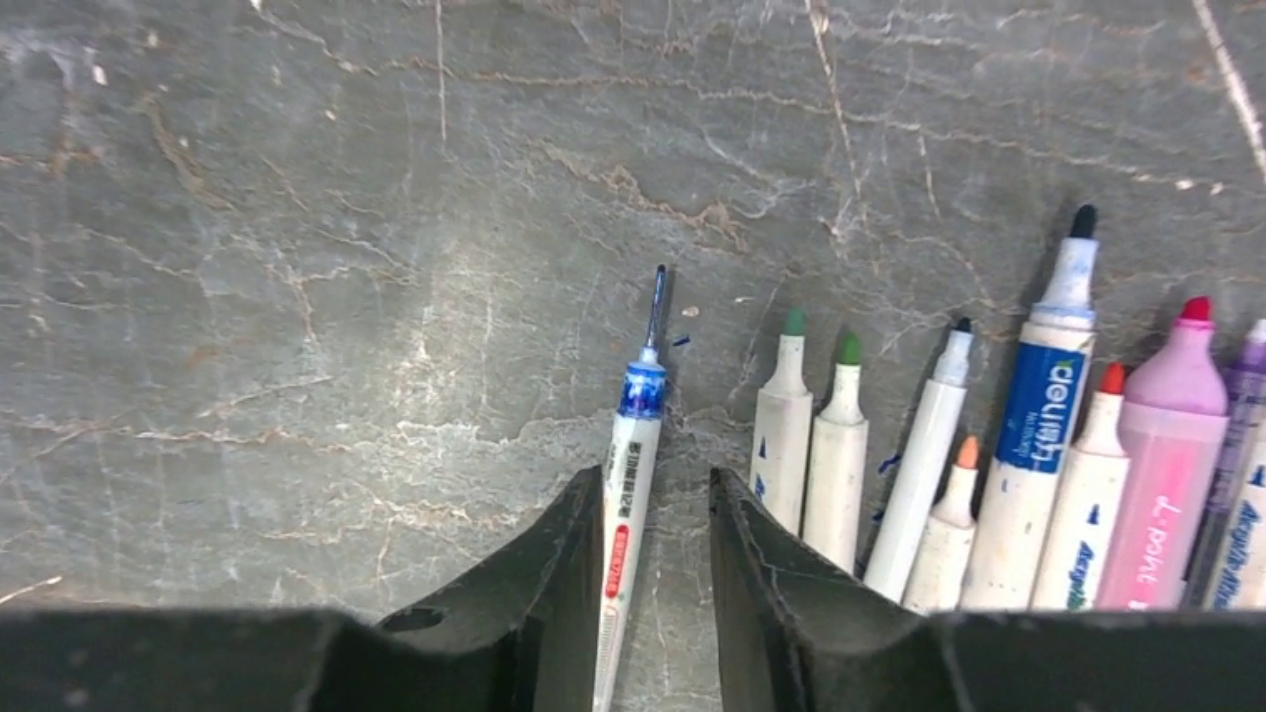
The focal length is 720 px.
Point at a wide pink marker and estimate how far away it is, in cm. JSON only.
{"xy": [1170, 484], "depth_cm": 15.8}
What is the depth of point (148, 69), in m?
0.16
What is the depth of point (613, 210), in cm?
16.6
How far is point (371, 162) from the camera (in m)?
0.17
